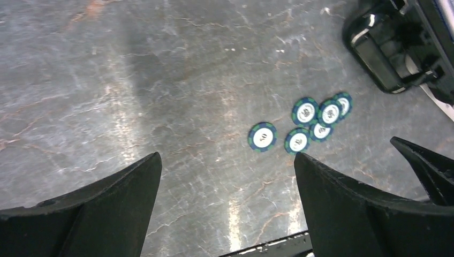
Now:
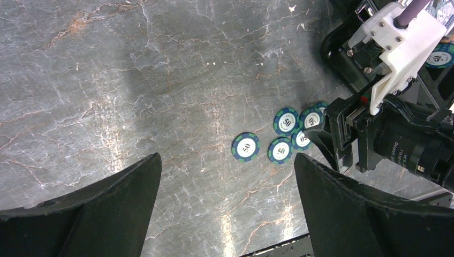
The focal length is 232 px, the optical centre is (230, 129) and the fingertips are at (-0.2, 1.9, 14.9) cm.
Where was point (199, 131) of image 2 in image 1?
[216, 120]
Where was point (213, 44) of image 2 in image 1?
[233, 28]
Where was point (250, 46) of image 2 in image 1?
[271, 31]
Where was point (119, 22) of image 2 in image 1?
[137, 4]
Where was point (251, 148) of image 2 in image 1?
[268, 138]
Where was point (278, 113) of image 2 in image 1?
[297, 103]
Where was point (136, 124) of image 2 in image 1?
[152, 111]
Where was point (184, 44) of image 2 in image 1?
[203, 29]
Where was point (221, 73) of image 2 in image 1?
[240, 59]
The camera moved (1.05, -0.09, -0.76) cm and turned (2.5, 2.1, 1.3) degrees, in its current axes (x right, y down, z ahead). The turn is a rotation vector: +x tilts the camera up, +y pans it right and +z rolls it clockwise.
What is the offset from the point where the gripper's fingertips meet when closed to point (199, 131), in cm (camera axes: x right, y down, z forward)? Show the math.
Match in image 1: (216, 120)
Lens distortion: small
Without the rotation = (216, 120) rotated by (-2.5, -2.1, -1.3) degrees = (207, 131)
Disparity in x = 207 − 199 = 8 px, too small to triangulate
Depth ≈ 28.1 cm
Right of the camera = (x − centre x) × depth / focal length = (199 − 230) × 28.1 / 232 = -3.8 cm
Down from the camera = (y − centre y) × depth / focal length = (131 − 129) × 28.1 / 232 = 0.2 cm
From the fingertips = (right, down, depth) − fingertips = (-3.8, 0.2, 28.1) − (-0.2, 1.9, 14.9) = (-3.6, -1.7, 13.2) cm
Is that point where the fingertips would close? no
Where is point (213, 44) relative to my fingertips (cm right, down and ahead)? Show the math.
Match in image 1: (233, 28)
Lens distortion: small
Without the rotation = (233, 28) rotated by (-2.5, -2.1, -1.3) degrees = (222, 40)
Disparity in x = 222 − 213 = 9 px, too small to triangulate
Depth ≈ 25.9 cm
Right of the camera = (x − centre x) × depth / focal length = (213 − 230) × 25.9 / 232 = -1.9 cm
Down from the camera = (y − centre y) × depth / focal length = (44 − 129) × 25.9 / 232 = -9.5 cm
From the fingertips = (right, down, depth) − fingertips = (-1.9, -9.5, 25.9) − (-0.2, 1.9, 14.9) = (-1.7, -11.4, 11.0) cm
Is that point where the fingertips would close? no
